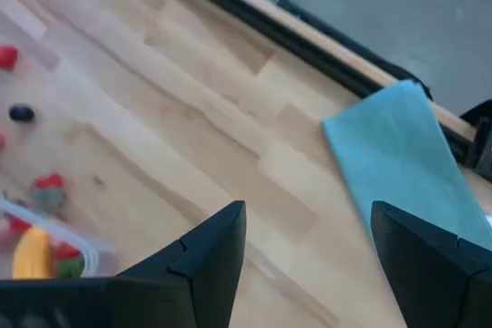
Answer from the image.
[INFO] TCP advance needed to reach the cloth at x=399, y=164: 215 mm
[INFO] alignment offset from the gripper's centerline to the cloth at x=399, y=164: Right: 114 mm / down: 63 mm
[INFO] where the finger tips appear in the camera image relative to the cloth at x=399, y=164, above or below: Below
